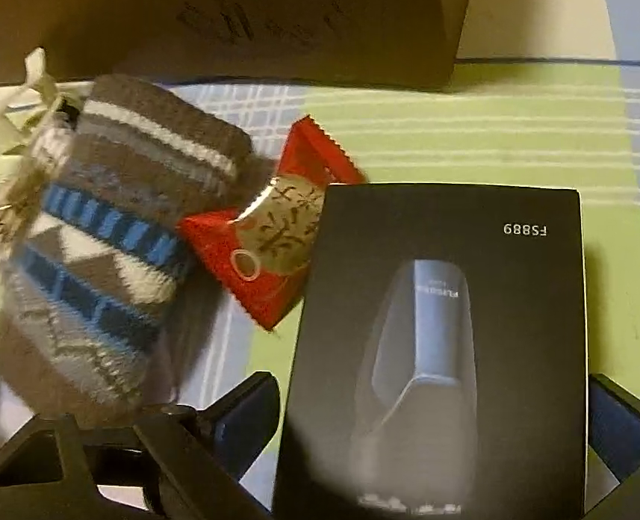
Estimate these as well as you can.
### Depth check: which is nearer the camera, the point at (564, 515) or the black shaver box at (441, 343)?
The point at (564, 515).

### Let me know the depth of the point at (308, 24). I need it in inches.
8.6 inches.

### How far away does the point at (205, 341) sit from the point where this was shot (inches)?
8.3 inches.

